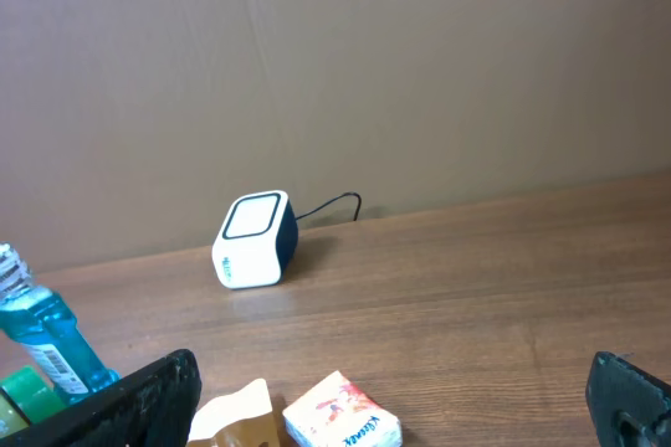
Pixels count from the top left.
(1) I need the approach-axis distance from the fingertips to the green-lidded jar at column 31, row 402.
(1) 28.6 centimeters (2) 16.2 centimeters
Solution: (2) 16.2 centimeters
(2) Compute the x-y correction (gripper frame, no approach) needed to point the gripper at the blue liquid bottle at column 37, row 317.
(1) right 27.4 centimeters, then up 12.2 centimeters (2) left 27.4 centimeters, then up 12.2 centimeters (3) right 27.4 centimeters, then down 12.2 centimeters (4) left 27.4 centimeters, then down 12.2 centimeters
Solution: (4) left 27.4 centimeters, then down 12.2 centimeters
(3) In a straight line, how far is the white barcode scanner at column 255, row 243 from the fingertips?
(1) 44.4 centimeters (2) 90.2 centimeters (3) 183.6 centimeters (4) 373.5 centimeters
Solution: (1) 44.4 centimeters
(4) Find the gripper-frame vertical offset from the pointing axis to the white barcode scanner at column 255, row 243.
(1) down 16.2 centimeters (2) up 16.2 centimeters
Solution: (1) down 16.2 centimeters
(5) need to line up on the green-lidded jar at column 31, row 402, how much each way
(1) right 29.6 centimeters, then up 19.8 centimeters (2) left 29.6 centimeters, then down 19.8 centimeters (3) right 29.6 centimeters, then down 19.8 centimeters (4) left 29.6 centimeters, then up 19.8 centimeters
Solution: (2) left 29.6 centimeters, then down 19.8 centimeters
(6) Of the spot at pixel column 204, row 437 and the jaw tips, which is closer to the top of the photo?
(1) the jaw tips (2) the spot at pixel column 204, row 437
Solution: (1) the jaw tips
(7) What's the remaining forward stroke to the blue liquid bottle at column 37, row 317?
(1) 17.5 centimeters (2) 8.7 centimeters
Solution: (1) 17.5 centimeters
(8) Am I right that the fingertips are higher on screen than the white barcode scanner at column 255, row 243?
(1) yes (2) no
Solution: (2) no
